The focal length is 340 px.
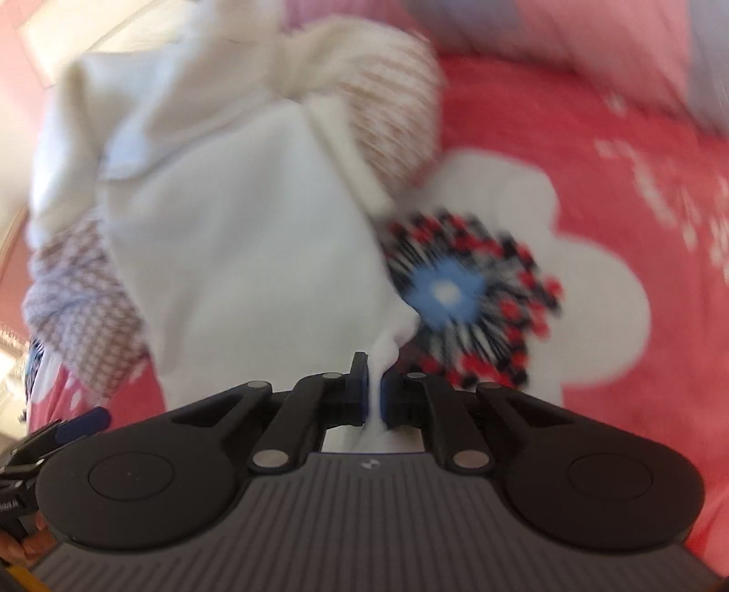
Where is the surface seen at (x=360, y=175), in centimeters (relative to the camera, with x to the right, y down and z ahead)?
(-0.5, -6.0, 18.7)

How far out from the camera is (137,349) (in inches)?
8.74

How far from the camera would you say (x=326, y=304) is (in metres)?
0.18

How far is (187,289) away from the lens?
18.8cm

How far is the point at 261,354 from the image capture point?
0.17 meters

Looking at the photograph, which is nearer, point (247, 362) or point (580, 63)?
point (247, 362)

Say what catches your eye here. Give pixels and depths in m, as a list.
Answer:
- white garment [255,255]: 0.192 m

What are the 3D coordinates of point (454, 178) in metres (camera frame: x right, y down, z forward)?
(0.062, -0.076, 0.237)

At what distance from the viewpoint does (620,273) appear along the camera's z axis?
0.17 m

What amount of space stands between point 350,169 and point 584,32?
27.4cm

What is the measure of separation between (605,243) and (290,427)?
210 mm

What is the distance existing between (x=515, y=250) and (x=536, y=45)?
26.0 cm

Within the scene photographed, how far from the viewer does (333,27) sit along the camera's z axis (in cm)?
22.8

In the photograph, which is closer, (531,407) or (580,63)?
(531,407)

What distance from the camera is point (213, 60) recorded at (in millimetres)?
172

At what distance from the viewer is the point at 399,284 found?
207mm

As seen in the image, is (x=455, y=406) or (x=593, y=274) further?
(x=593, y=274)

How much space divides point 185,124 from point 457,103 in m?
0.24
